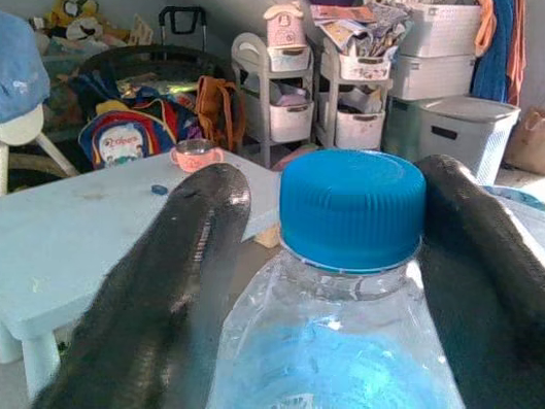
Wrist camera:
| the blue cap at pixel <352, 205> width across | 1.2 inches |
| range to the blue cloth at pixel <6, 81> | 46.9 inches |
